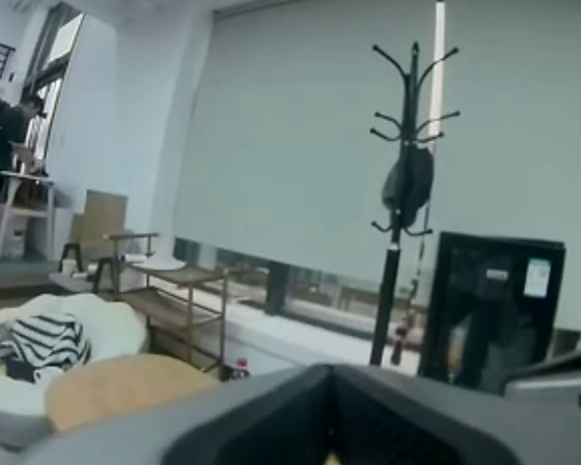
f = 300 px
Q1. Relative to the camera, is the surface at <380, 405> nearer than the surface at <51, 304>? Return a boolean.
A1. True

Q2. Please compare the surface at <332, 417> and the surface at <515, 391> and say which is nearer to the camera.
A2. The surface at <332, 417>

Q3. For this image, determine the depth of the surface at <57, 306>.
A3. 243.9 cm

Q4. At what distance from the camera does the surface at <374, 375> appear?
A4. 9.8 cm

Q5. Range to the surface at <545, 439>?
A5. 5.0 cm

Q6. What's the length of the vector from the surface at <332, 417> to the surface at <374, 375>?
A6. 2.2 cm

Q7. Find the distance between the surface at <57, 306> and the surface at <380, 405>.
A7. 327.7 cm

